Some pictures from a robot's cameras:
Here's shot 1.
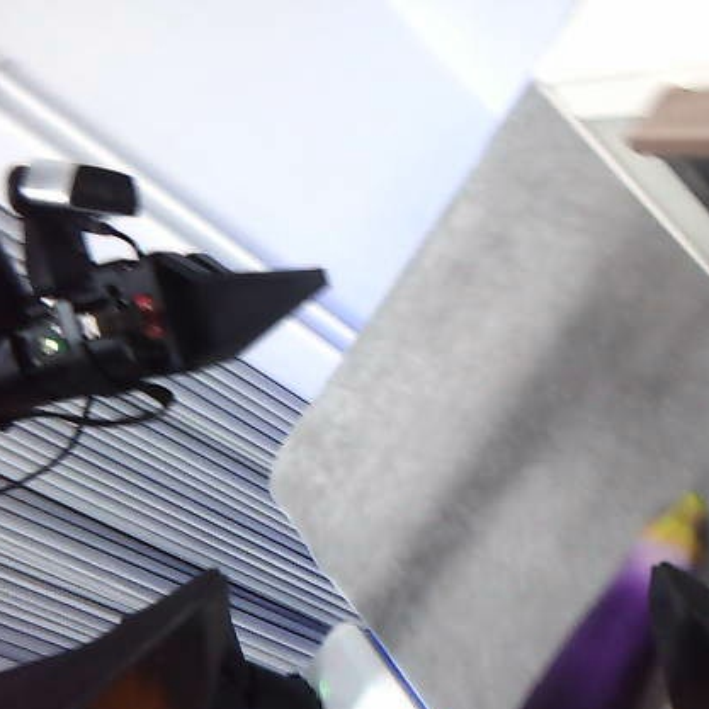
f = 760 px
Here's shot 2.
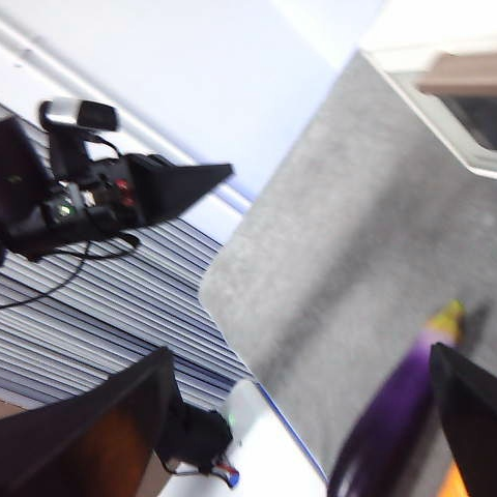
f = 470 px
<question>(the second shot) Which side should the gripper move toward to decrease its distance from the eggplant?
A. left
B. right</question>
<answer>B.</answer>
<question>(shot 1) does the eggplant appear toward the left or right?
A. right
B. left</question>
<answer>A.</answer>
